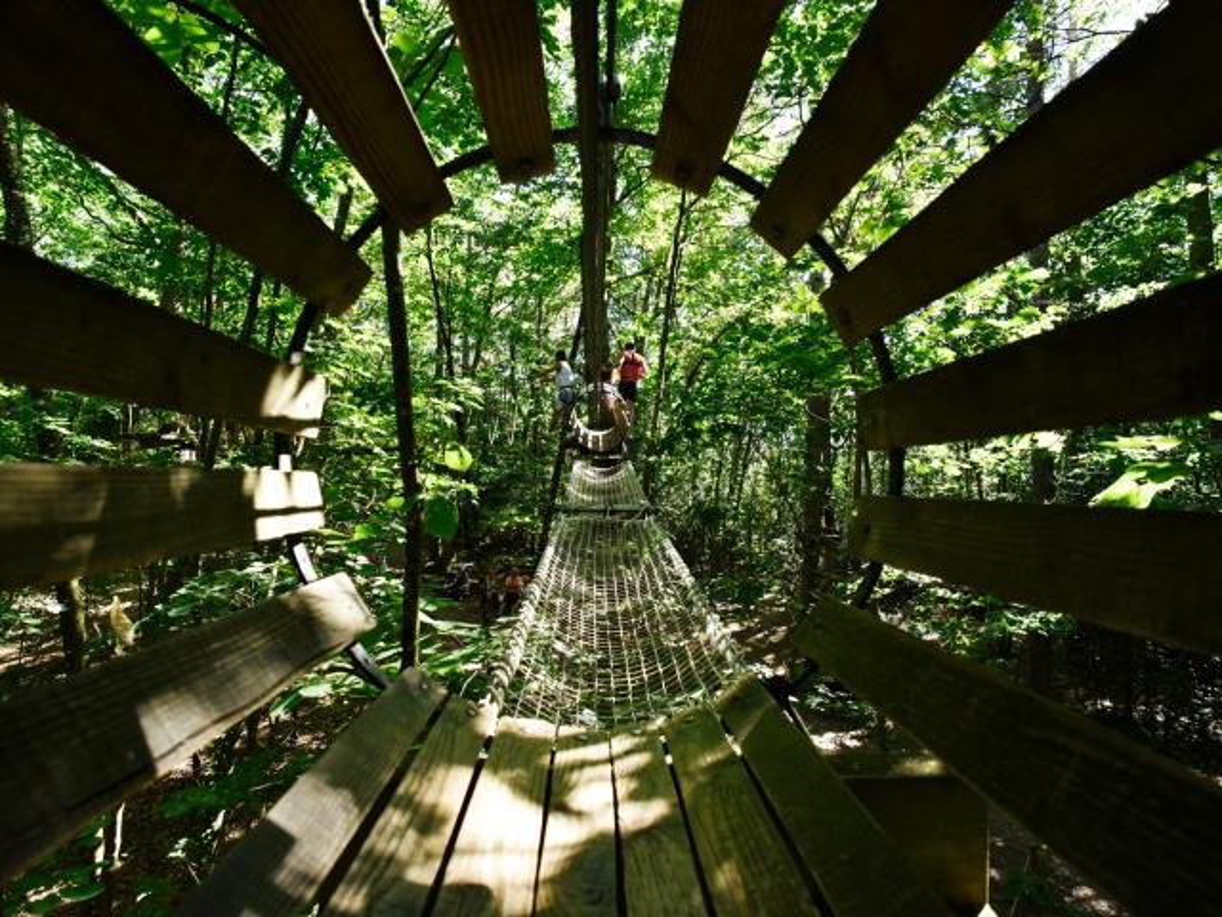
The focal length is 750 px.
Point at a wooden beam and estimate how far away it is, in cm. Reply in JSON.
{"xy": [579, 830], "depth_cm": 167.7}
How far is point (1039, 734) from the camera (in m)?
1.320
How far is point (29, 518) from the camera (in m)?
1.182
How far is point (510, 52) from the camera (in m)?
1.678
